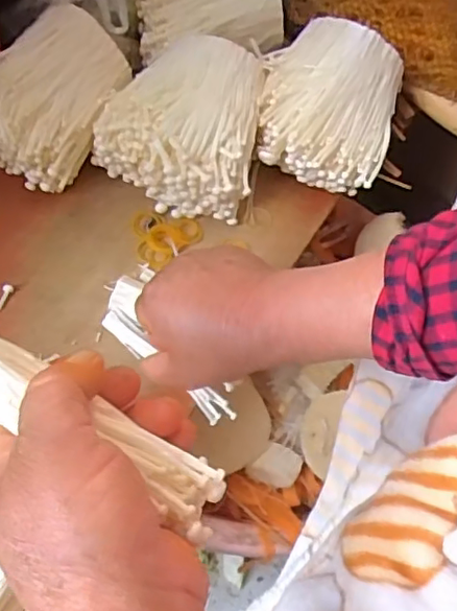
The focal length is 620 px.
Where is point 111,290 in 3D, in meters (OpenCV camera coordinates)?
(-0.089, -0.011, 0.470)

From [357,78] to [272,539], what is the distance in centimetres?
37.1

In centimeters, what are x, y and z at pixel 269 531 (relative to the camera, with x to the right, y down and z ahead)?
(3.4, 18.6, 50.6)

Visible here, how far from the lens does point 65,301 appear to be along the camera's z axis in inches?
18.13

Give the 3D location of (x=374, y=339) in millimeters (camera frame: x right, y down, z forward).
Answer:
(77, 18, 328)

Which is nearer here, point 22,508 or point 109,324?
point 22,508

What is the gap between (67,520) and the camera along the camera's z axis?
19.1 cm

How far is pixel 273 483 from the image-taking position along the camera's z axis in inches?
21.04

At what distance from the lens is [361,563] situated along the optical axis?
289 millimetres

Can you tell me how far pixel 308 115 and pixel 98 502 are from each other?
0.372m

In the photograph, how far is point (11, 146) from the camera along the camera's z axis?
0.449 metres

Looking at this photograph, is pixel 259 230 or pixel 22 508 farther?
pixel 259 230

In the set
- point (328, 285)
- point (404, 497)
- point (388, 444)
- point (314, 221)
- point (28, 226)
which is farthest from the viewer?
point (314, 221)

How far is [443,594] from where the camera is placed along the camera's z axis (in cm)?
27.2

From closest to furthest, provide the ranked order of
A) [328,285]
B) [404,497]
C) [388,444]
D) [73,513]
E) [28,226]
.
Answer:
[73,513], [404,497], [328,285], [388,444], [28,226]

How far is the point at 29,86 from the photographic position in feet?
1.500

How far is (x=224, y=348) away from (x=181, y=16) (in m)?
0.297

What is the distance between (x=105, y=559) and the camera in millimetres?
189

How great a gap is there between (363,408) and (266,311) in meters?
0.164

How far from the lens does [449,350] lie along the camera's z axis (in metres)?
0.312

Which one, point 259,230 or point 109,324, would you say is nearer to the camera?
point 109,324

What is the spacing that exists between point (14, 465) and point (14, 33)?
1.330 feet

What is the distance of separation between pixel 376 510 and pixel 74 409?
0.561 ft
